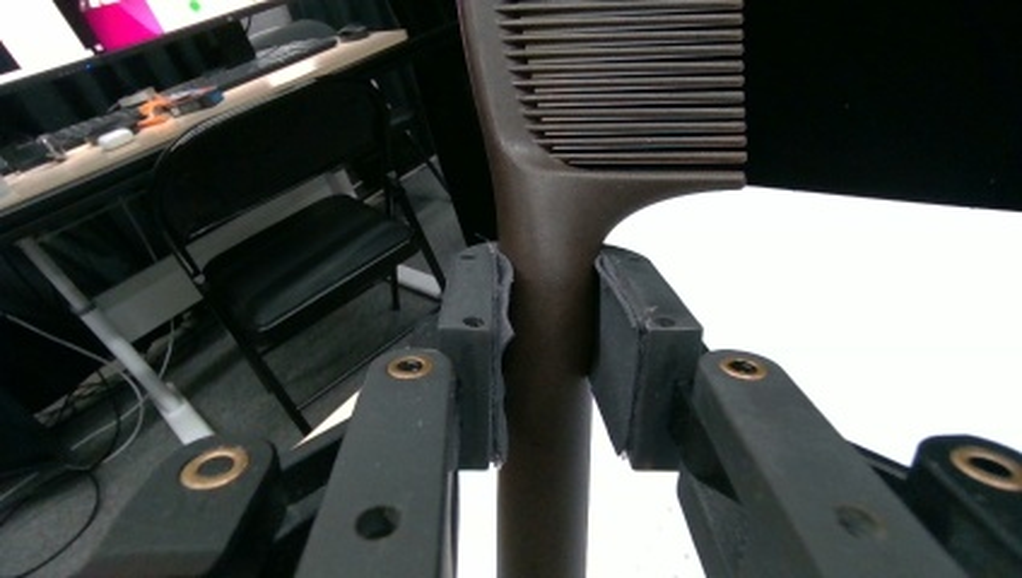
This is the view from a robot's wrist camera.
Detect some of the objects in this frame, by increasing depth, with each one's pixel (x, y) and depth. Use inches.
- black keyboard: [68, 138]; 39.7 in
- black folding chair: [285, 278]; 40.6 in
- black keyboard: [271, 59]; 50.7 in

